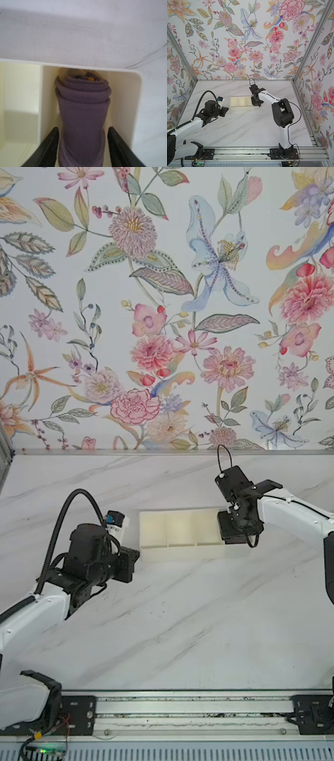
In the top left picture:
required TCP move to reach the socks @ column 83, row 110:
0.00 m right, 0.03 m up and 0.00 m back
